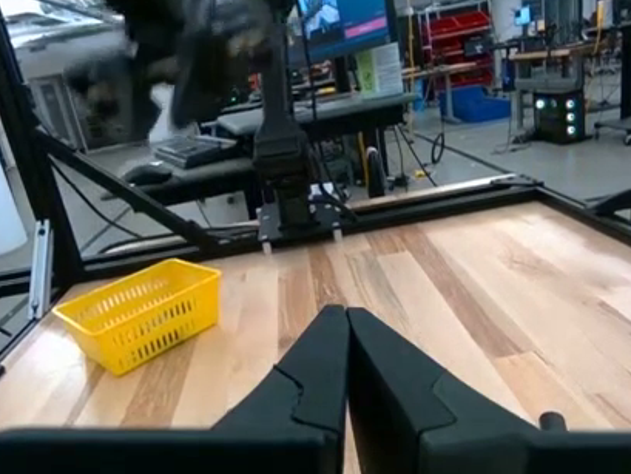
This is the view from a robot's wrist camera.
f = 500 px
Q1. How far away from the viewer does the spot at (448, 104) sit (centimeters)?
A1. It's about 527 cm away.

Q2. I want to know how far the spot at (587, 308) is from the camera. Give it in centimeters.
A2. About 46 cm from the camera.

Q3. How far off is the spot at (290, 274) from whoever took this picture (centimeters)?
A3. It's roughly 66 cm from the lens.

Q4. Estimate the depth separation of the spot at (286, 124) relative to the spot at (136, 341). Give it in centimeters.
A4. 22 cm, approximately.

